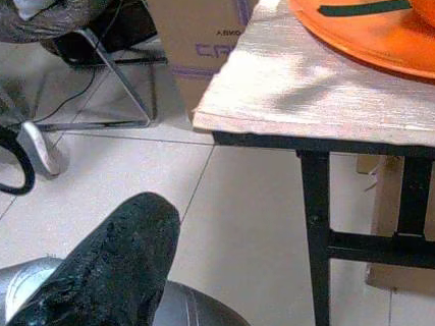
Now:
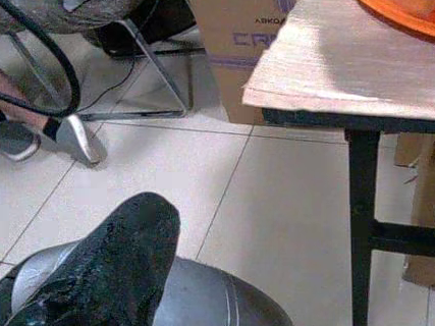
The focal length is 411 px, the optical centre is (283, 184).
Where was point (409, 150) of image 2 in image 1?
[368, 158]
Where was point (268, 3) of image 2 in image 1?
[229, 16]
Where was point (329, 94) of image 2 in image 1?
[275, 117]
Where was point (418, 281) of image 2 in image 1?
[380, 285]
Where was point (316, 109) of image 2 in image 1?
[262, 132]
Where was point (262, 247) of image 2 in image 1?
[228, 256]
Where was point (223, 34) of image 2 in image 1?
[185, 45]
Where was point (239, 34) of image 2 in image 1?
[202, 45]
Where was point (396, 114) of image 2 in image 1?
[336, 137]
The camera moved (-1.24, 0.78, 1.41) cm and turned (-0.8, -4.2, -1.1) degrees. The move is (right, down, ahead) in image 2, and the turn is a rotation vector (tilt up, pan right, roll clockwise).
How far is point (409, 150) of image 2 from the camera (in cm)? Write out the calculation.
Match in image 1: (368, 158)
Lens distortion: small
Without the rotation = (368, 158) rotated by (0.8, 4.2, 1.1) degrees = (401, 154)
Shift in x = 401 - 409 = -8 px, too small to triangulate
Depth by eye: about 94.8 cm
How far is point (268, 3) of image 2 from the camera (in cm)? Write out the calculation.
Match in image 1: (229, 16)
Lens distortion: small
Without the rotation = (229, 16) rotated by (0.8, 4.2, 1.1) degrees = (262, 10)
Shift in y = 10 - 3 = 7 px, too small to triangulate
Depth by eye: about 91.8 cm
